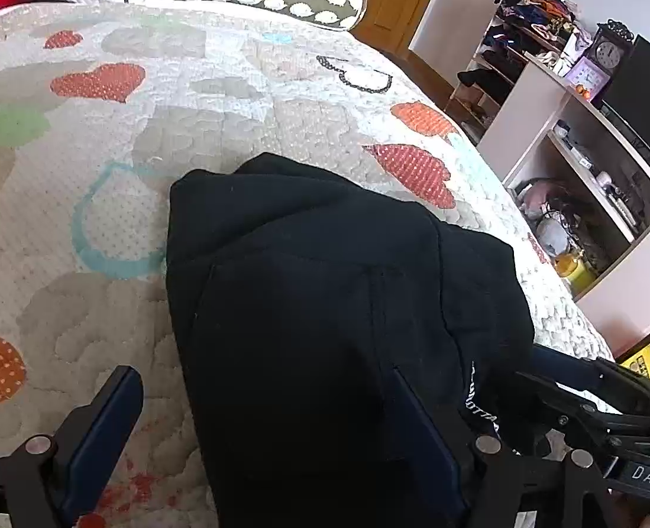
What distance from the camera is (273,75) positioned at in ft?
1.174

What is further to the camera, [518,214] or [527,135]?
[527,135]

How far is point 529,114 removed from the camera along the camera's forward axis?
1322 mm

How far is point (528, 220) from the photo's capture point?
1.372 meters

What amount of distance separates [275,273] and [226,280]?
2.0cm

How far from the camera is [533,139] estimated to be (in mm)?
1325

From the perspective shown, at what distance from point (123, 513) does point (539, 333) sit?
0.961 feet

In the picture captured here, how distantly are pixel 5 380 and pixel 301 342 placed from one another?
0.412ft

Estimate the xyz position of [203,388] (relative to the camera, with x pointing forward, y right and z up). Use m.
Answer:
(0.118, -0.042, -0.044)

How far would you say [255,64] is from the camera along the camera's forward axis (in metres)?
0.365

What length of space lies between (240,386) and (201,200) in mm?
94

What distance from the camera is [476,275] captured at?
0.621 ft

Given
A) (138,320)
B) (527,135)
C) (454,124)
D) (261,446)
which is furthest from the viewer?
(527,135)

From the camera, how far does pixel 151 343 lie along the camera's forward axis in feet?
0.467

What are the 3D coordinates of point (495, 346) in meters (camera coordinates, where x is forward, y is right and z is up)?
(0.170, 0.089, -0.041)

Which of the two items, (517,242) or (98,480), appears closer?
(98,480)

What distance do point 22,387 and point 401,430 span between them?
0.145 m

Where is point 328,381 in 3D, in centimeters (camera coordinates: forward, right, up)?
(12.5, 0.2, -4.1)

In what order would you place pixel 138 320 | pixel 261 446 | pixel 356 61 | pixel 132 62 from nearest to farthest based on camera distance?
1. pixel 261 446
2. pixel 138 320
3. pixel 132 62
4. pixel 356 61

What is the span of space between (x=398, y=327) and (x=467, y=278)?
5.6cm

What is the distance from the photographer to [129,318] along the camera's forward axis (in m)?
0.144

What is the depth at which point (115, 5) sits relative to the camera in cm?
39.3

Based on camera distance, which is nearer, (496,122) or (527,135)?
(527,135)
